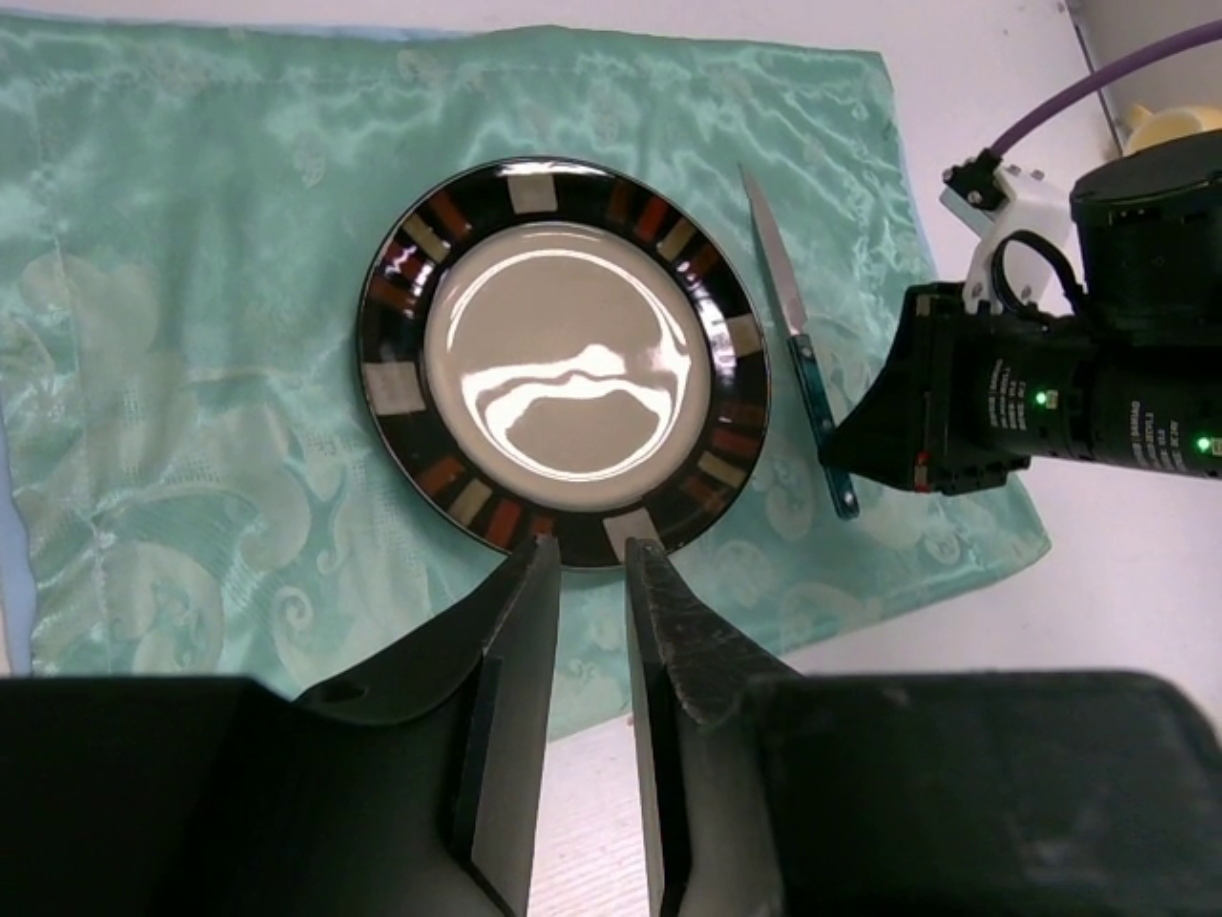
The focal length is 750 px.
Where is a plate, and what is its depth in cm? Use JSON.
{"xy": [562, 354], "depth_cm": 39.7}
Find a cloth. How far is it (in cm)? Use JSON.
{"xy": [205, 182], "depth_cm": 35.1}
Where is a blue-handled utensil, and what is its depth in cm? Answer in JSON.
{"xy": [791, 310], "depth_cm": 46.6}
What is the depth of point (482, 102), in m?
0.405
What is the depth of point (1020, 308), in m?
0.339
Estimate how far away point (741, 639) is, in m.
0.092
